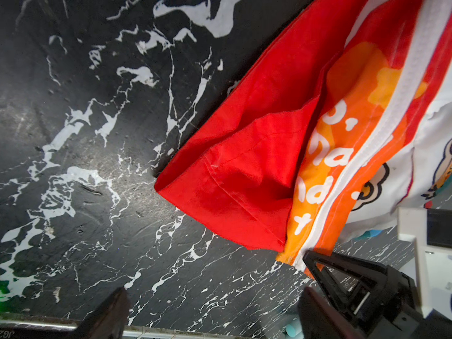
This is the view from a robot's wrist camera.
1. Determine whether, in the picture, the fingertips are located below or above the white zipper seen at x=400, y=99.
below
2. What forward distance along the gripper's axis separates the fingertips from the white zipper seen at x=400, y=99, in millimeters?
75 mm
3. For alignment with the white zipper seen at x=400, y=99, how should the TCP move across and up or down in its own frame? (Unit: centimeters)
right: 11.5 cm, up: 7.2 cm
